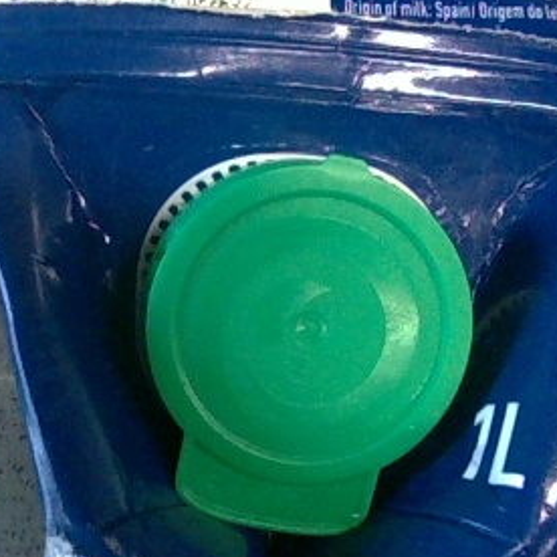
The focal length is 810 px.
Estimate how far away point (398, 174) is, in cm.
7.5
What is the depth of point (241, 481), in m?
0.071
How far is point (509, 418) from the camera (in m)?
0.071
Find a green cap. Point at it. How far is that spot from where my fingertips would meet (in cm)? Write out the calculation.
Where the fingertips would meet: pixel (238, 430), depth ~ 10.2 cm
Green cap: pixel (309, 303), depth ~ 6.8 cm
Ahead = object depth - fingertip depth = 6.8 - 10.2 = -3.4 cm
Right of the fingertips ~ 0.3 cm
Down from the fingertips ~ -1.8 cm
Total distance = sqrt(ahead**2 + right**2 + down**2) = sqrt((-3.4)**2 + 0.3**2 + (-1.8)**2) = 3.9 cm
